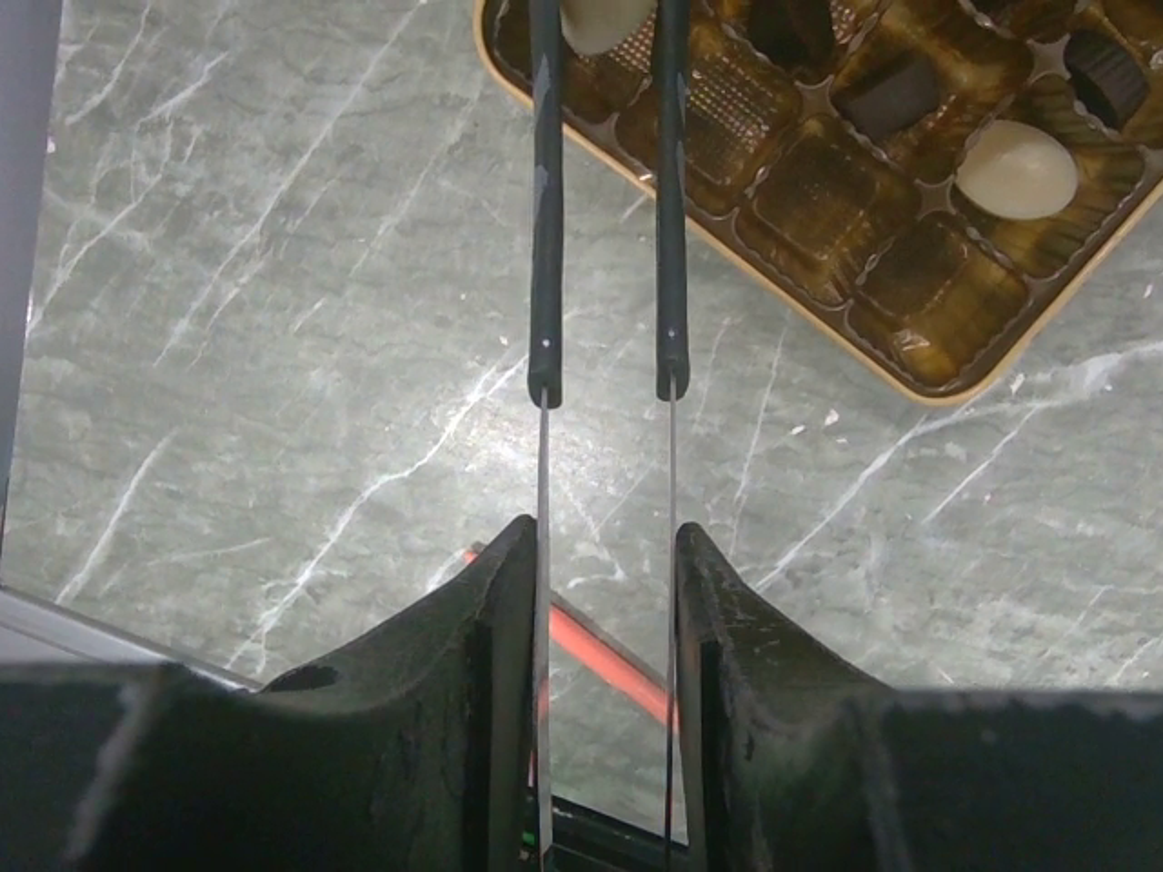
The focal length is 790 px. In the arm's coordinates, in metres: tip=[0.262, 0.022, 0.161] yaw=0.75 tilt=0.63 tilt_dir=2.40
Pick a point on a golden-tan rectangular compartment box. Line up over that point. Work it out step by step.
Golden-tan rectangular compartment box: pixel (927, 280)
Where the gripper would land: (655, 384)
Gap right in the image ≈ 0.089 m
Gap up in the image ≈ 0.041 m
Image right, in the arm's axes = (cos(yaw), sin(yaw)) = (cos(0.75), sin(0.75)) = (0.732, 0.682)
Image up, in the arm's axes = (-sin(yaw), cos(yaw)) = (-0.682, 0.732)
Move = gap right · image right + gap up · image up = 0.089 · (0.732, 0.682) + 0.041 · (-0.682, 0.732) = (0.037, 0.091) m
Goal = tip + move = (0.262, 0.022) + (0.037, 0.091) = (0.299, 0.113) m
Distance to move = √(0.037² + 0.091²) = 0.098 m
Lined up to begin with (within 0.02 m)? 0.098 ≥ 0.02, so no
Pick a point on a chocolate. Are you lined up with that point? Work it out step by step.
Chocolate: pixel (1109, 82)
Where the gripper would land: (655, 384)
Gap right in the image ≈ 0.127 m
Gap up in the image ≈ 0.097 m
Image right, in the arm's axes = (cos(yaw), sin(yaw)) = (cos(0.75), sin(0.75)) = (0.732, 0.682)
Image up, in the arm's axes = (-sin(yaw), cos(yaw)) = (-0.682, 0.732)
Move = gap right · image right + gap up · image up = 0.127 · (0.732, 0.682) + 0.097 · (-0.682, 0.732) = (0.027, 0.158) m
Goal = tip + move = (0.262, 0.022) + (0.027, 0.158) = (0.289, 0.180) m
Distance to move = √(0.027² + 0.158²) = 0.160 m
Lined up (within 0.02 m)? 0.160 ≥ 0.02, so no
